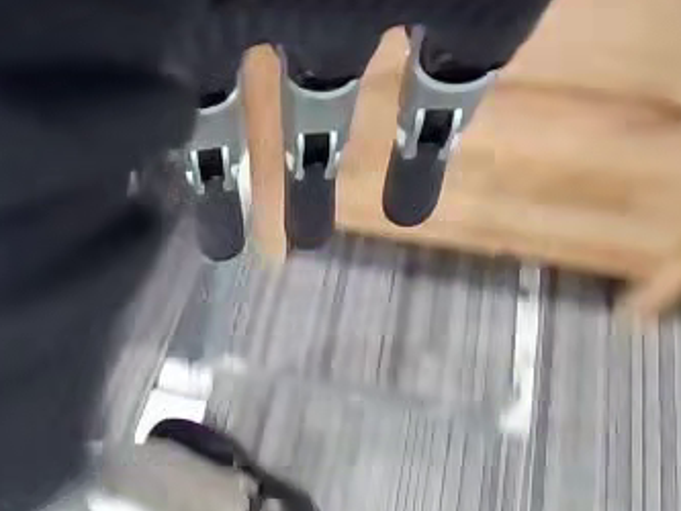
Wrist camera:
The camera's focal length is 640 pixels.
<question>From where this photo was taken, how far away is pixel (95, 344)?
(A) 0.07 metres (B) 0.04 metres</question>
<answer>(A)</answer>
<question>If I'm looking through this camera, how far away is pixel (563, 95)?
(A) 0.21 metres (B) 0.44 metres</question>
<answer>(B)</answer>
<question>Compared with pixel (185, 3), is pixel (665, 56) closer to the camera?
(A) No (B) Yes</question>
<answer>(A)</answer>
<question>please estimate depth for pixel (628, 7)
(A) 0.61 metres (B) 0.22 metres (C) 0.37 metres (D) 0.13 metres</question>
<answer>(C)</answer>
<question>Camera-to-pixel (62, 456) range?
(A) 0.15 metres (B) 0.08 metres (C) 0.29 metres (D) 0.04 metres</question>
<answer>(B)</answer>
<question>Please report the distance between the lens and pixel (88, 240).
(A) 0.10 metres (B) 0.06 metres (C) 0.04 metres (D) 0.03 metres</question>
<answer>(B)</answer>
